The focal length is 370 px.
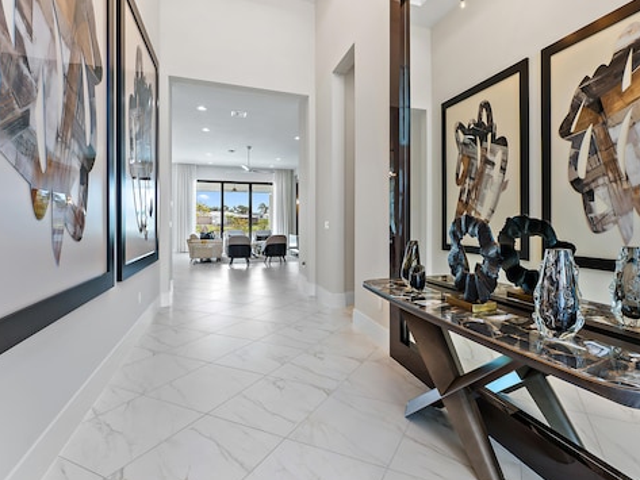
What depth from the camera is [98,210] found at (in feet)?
7.69

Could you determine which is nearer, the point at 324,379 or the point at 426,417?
the point at 426,417

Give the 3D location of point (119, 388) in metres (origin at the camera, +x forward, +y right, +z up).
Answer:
(2.60, -1.26, -0.95)

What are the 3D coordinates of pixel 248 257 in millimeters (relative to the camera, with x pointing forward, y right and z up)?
(9727, -1752, -423)

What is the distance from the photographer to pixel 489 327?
137cm

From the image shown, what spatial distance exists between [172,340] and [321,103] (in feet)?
11.4

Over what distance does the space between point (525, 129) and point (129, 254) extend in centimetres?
290

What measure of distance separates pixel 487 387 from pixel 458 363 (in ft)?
0.62

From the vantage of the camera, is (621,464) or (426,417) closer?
(621,464)

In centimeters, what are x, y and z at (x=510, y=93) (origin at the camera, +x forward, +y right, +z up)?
(170, 94, 72)

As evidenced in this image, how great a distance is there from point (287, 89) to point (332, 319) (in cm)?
328

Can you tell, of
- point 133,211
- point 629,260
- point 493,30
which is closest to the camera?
point 629,260

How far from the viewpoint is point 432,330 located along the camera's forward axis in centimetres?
186

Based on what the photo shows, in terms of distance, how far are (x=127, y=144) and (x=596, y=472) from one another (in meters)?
3.41

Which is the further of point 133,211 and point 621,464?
point 133,211

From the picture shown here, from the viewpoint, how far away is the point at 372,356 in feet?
9.90

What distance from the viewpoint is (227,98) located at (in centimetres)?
691

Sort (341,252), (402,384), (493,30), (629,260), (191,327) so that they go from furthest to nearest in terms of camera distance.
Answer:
(341,252)
(191,327)
(402,384)
(493,30)
(629,260)

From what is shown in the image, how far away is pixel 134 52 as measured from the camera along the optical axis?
3.31 m

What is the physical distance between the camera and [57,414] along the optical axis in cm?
192

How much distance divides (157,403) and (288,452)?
3.25ft

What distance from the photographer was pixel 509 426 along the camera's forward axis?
1.67 meters

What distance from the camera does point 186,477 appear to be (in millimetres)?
1686
